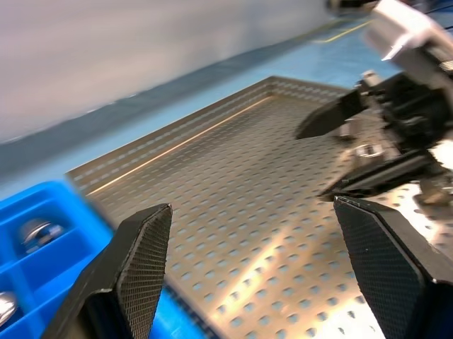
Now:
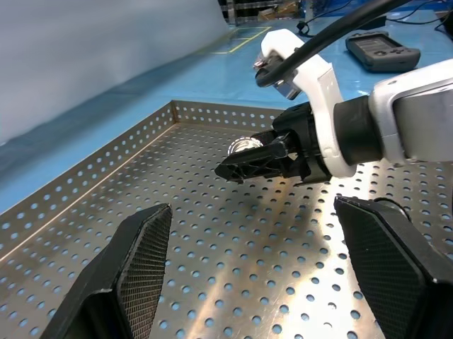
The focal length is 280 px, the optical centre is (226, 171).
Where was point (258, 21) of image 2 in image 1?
[361, 13]
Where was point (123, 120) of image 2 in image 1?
[225, 89]
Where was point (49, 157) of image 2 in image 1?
[167, 109]
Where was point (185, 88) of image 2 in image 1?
[281, 69]
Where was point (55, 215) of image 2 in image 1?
[175, 146]
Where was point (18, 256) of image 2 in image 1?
[150, 167]
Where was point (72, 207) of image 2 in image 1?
[186, 143]
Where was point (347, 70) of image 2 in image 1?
hidden
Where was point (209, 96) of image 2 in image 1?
[302, 78]
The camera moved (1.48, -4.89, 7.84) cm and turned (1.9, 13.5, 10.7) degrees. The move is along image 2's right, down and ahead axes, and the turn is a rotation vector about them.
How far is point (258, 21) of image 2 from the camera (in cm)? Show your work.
In image 1: (361, 13)
Lens distortion: small
Corrected for the turn = (361, 13) rotated by (-1.9, -13.5, -10.7) degrees = (258, 21)
Shift in x = 258 - 258 = 0 px, too small to triangulate
Depth by eye ~ 110.0 cm
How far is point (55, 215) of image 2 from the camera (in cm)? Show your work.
In image 1: (175, 146)
Lens distortion: small
Corrected for the turn = (175, 146) rotated by (-1.9, -13.5, -10.7) degrees = (100, 171)
Shift in x = 100 - 55 = 45 px
Pixels from centre = 100 - 226 = -126 px
Depth = (focal length * move right - pixels from centre * move ahead) / shift = (280 * 1.48 - (-126) * 7.84) / 45 = (414.4 - (-987.84)) / 45 = 1402.24 / 45 = 31.2 cm
